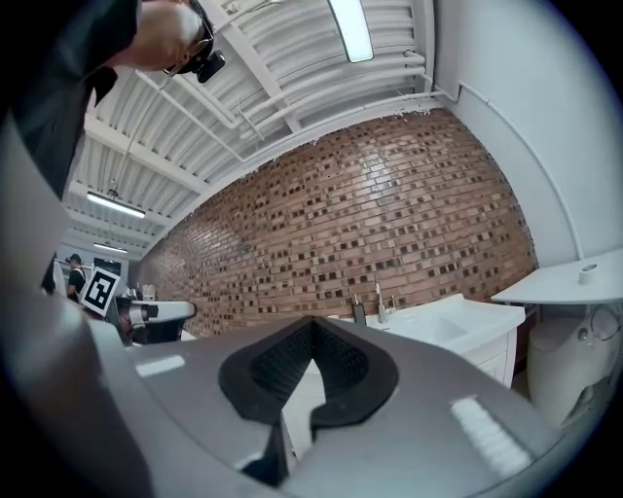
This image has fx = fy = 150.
Depth to point <275, 157>, please. (in millimeters) Return JSON.

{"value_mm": 1488}

How far away does point <309, 198> sit from the point where this was shot? (in millimeters) Return JSON.

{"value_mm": 1188}

Give the 3D distance separating point <309, 198> and point <379, 197>. (in millimeters) Return JSON.

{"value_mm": 549}

